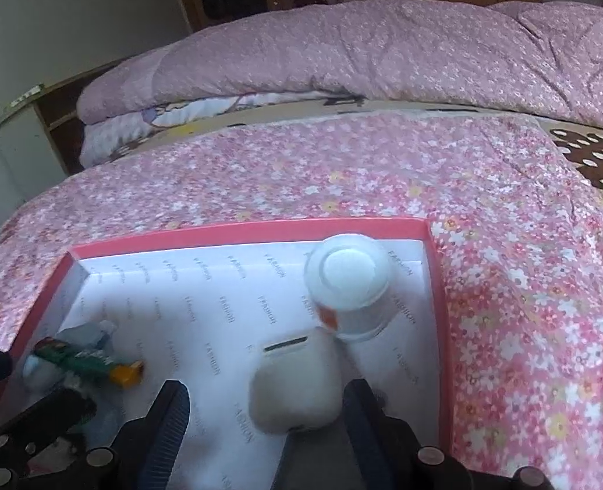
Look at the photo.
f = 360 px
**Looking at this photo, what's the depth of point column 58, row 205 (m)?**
0.456 m.

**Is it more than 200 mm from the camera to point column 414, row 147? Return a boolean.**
True

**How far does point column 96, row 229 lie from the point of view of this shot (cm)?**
34.3 cm.

